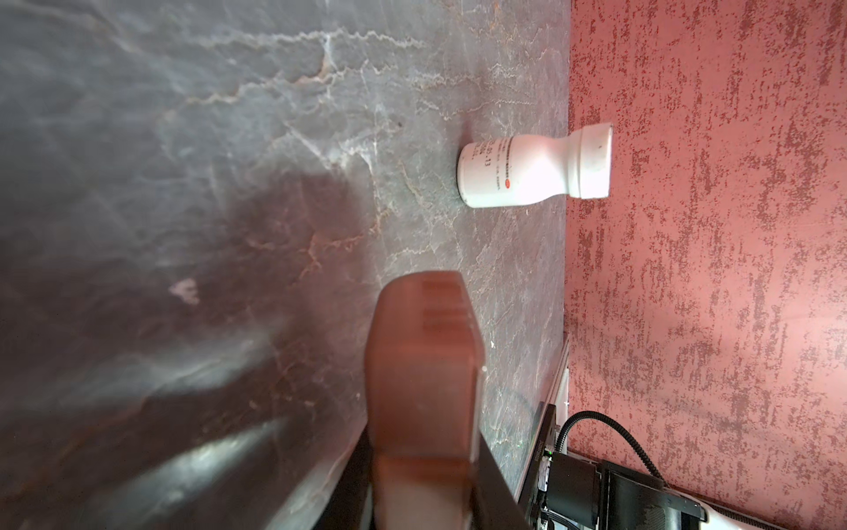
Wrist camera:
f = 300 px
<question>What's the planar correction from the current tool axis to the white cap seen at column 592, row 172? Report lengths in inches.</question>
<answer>Right: 3.1 inches, up: 2.4 inches.</answer>
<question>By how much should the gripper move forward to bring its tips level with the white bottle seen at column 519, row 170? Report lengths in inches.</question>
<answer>3.6 inches.</answer>
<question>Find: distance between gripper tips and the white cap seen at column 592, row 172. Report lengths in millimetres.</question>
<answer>125 millimetres.</answer>
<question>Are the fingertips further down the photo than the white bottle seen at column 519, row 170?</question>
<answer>Yes.</answer>
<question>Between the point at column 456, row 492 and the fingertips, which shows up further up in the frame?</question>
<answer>The fingertips.</answer>
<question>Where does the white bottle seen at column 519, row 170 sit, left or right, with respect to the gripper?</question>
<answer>Right.</answer>
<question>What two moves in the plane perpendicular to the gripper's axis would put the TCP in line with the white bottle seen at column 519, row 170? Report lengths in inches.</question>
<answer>Right: 2.0 inches, up: 2.3 inches.</answer>
